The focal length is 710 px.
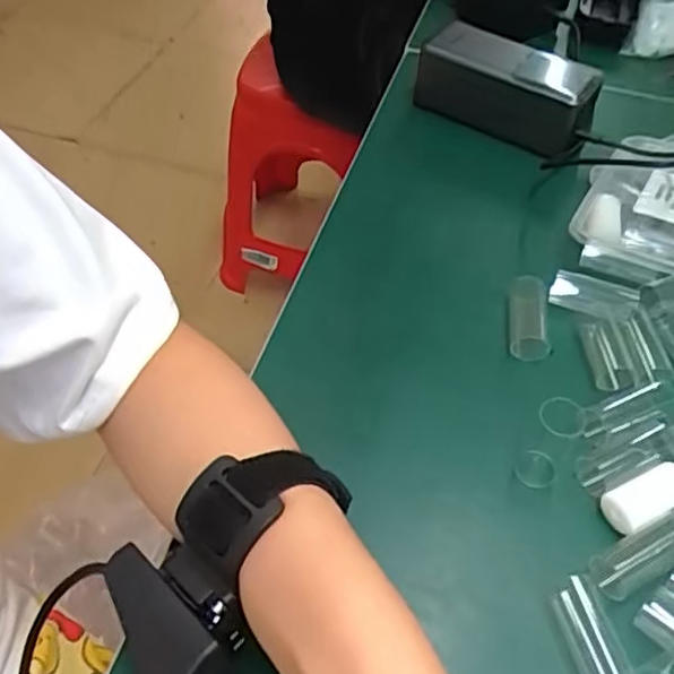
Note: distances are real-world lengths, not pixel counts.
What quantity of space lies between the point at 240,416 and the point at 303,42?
0.78 meters

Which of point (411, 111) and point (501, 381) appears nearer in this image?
point (501, 381)

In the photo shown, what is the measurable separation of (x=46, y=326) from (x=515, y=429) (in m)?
0.24

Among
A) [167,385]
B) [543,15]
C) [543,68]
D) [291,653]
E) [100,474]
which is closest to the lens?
[291,653]

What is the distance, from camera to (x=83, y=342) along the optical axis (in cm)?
30.1

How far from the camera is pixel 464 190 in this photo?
51.4 centimetres

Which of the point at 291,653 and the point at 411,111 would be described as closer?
the point at 291,653

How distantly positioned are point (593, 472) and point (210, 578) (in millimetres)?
199

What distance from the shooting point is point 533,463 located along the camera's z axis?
0.37 meters

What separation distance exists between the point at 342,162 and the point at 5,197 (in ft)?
2.98

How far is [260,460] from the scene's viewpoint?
0.28 metres

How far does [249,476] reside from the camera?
0.27 meters

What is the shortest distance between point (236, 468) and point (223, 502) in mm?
15

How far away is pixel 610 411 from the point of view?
37.1 cm

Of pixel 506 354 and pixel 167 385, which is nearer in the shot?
pixel 167 385

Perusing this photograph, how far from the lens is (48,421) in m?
0.34

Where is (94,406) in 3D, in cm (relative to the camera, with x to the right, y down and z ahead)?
(-10.9, 3.1, 32.1)

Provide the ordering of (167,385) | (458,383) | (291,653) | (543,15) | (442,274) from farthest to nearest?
(543,15)
(442,274)
(458,383)
(167,385)
(291,653)

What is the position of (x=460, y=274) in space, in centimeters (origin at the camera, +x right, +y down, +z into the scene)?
(7.8, -4.0, 45.3)

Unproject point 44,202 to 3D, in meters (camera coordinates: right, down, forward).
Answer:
(-0.120, -0.055, 0.295)

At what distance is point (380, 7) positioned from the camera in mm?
793

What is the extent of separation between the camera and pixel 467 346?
0.42 m

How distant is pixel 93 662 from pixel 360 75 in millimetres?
726
